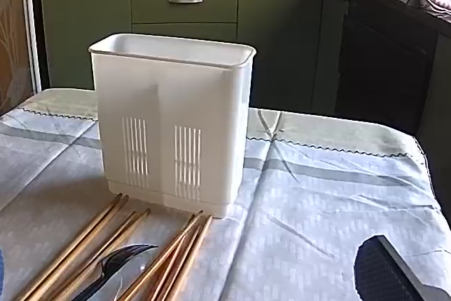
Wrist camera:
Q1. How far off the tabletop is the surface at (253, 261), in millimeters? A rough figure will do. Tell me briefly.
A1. Its height is 0 mm.

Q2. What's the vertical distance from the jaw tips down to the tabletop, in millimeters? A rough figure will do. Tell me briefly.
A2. The drop is 175 mm.

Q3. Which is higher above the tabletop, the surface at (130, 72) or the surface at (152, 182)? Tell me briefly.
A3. It's the surface at (130, 72).

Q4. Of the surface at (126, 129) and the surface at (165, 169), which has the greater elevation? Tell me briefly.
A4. The surface at (126, 129) is higher.

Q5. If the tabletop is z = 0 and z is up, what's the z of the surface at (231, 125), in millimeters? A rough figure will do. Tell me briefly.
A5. Its height is 104 mm.

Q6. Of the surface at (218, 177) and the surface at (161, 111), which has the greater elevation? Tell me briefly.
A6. It's the surface at (161, 111).

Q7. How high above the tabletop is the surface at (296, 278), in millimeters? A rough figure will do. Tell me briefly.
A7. Its height is 0 mm.

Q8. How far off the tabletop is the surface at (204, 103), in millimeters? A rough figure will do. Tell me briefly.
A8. It's 121 mm up.

